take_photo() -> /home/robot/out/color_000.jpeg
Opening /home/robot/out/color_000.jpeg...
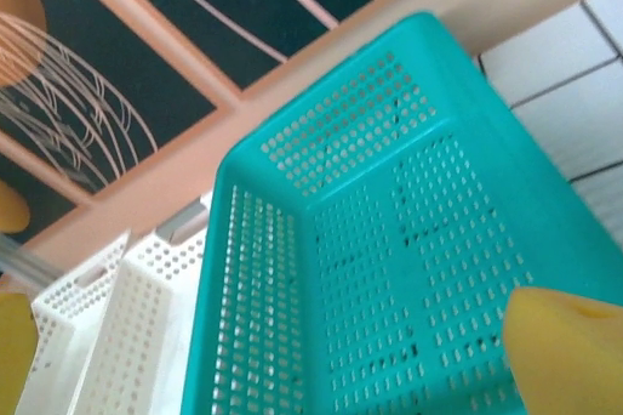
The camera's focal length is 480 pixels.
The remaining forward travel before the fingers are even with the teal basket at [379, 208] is 30.7 centimetres.
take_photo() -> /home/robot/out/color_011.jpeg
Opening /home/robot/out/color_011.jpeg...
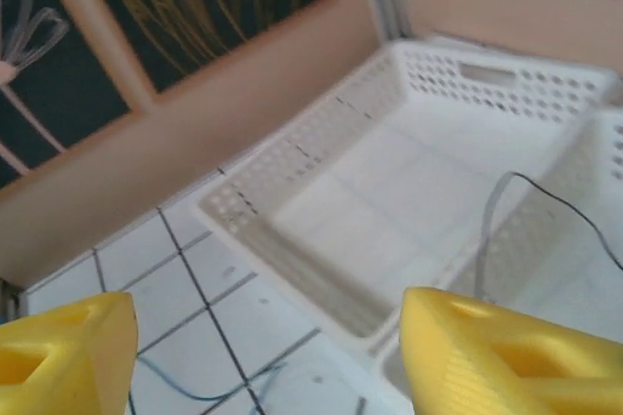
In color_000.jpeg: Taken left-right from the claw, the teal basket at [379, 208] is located 11.2 centimetres to the right.
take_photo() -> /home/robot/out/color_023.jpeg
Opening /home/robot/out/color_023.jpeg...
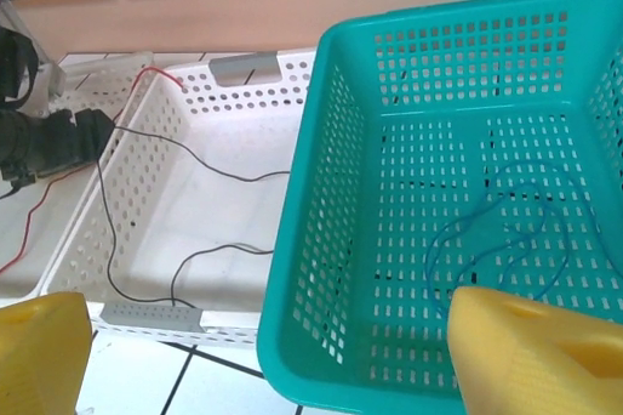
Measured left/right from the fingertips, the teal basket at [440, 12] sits 16.3 centimetres to the right.
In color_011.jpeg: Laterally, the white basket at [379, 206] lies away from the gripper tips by 12.5 centimetres to the right.
